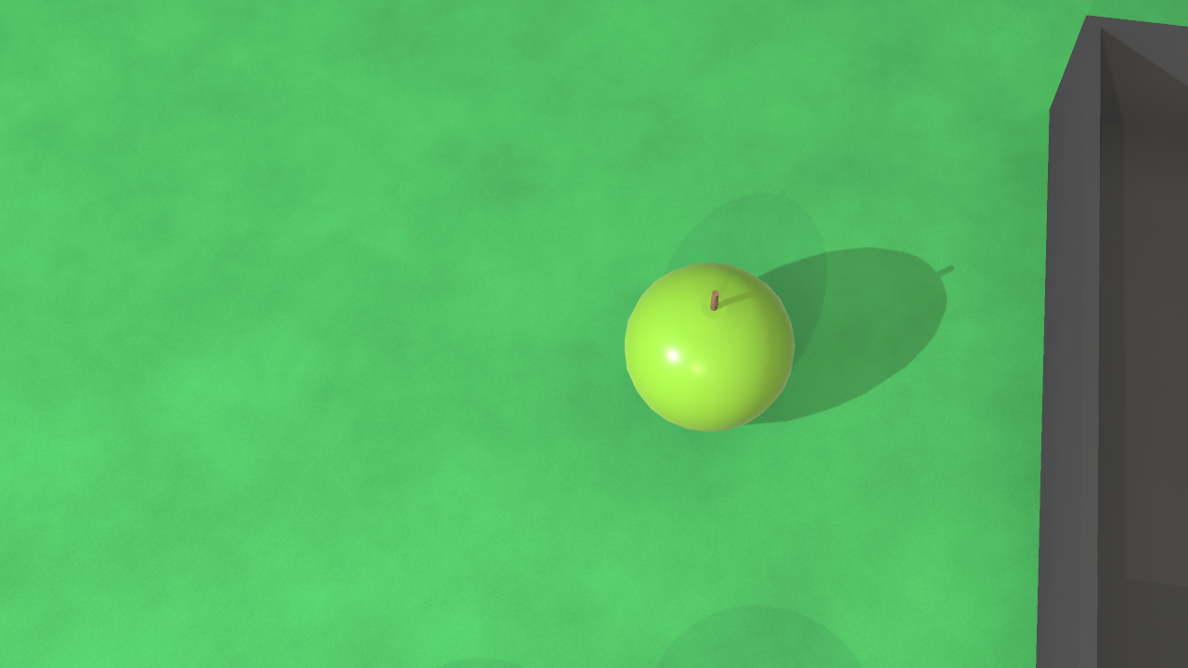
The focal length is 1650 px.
Input: whats closer to the camera the spot at (1172, 39) or the spot at (1070, 648)
Output: spot at (1070, 648)
Input: What's the camera's distance to the spot at (1182, 74) (meters)? Leave out the unit.
Output: 0.655
Input: what depth is the spot at (729, 229) at
In meters, please. Leave out the unit.
Output: 0.667
